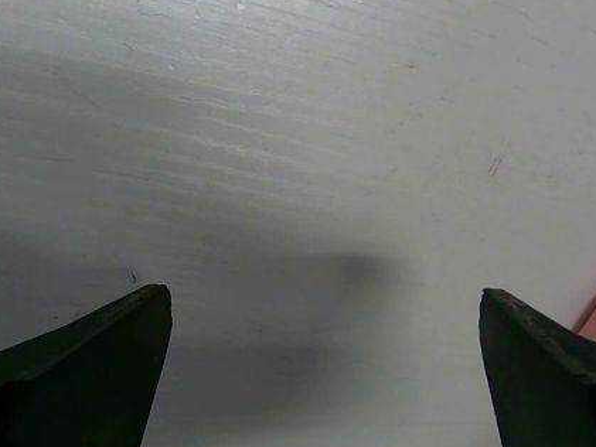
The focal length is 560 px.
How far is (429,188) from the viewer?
18.7 cm

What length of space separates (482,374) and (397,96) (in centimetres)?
12.2

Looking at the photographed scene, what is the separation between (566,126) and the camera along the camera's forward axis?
19.3 cm

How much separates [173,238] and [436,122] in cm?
9.1

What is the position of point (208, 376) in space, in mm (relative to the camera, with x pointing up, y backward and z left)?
(-52, -188, 30)

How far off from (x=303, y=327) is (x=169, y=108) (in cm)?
8.5

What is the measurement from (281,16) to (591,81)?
114 mm

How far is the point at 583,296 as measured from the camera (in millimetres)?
225

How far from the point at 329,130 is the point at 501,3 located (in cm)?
6.8

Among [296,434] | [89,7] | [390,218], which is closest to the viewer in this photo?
[89,7]

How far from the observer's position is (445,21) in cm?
16.8

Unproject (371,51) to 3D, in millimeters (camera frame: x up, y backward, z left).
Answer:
(51, -165, -22)

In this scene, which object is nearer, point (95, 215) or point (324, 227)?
point (95, 215)

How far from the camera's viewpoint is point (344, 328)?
0.644ft

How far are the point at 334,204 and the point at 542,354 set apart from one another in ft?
0.305

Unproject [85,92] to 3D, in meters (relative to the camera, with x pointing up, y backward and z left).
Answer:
(0.034, -0.149, 0.055)

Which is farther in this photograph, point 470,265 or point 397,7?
point 470,265

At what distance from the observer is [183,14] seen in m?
0.149

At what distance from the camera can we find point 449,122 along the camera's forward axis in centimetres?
18.0

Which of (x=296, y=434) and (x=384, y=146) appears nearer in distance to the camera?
(x=384, y=146)

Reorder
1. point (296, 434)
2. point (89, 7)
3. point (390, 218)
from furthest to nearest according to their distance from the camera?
point (296, 434), point (390, 218), point (89, 7)

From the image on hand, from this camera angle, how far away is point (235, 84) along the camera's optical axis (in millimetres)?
158

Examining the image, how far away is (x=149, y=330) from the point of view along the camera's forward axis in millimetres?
139
